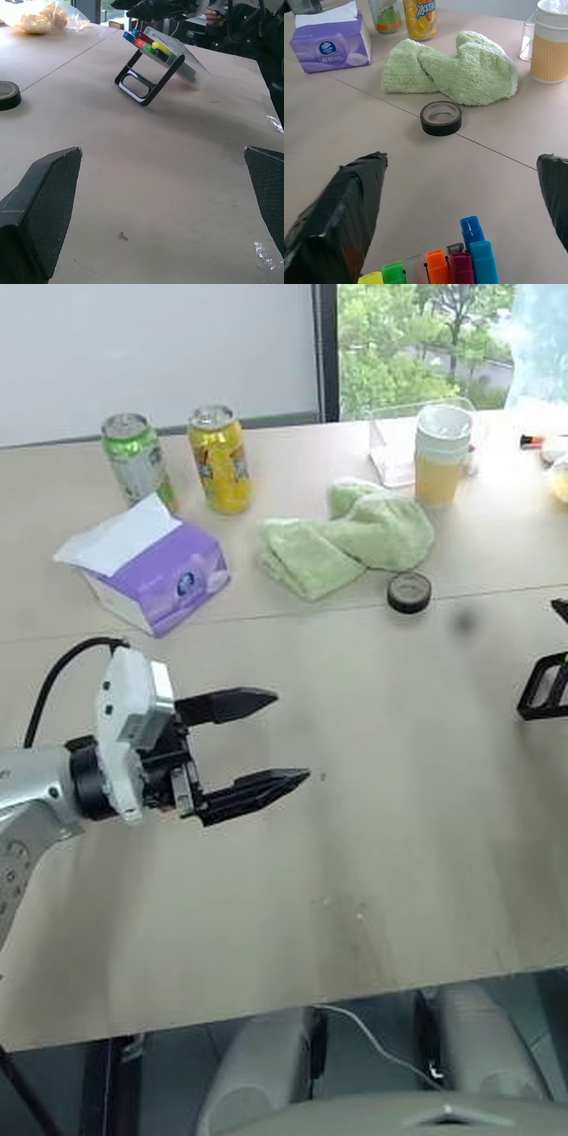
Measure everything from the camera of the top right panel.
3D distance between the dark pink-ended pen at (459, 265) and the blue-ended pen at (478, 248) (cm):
1.4
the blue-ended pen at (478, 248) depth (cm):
12.7
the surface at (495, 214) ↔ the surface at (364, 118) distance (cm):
21.0
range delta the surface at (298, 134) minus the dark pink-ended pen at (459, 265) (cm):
18.8
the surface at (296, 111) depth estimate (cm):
35.0
